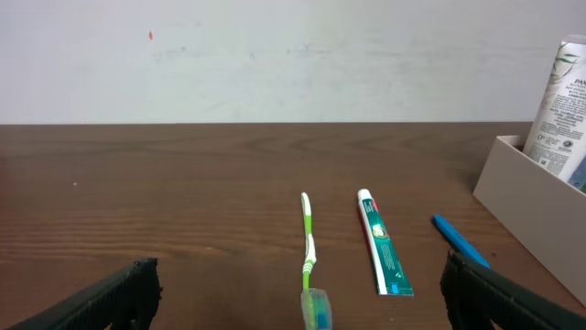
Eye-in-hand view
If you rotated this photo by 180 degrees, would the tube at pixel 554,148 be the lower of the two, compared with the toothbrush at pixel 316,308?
yes
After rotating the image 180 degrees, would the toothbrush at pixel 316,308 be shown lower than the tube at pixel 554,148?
no
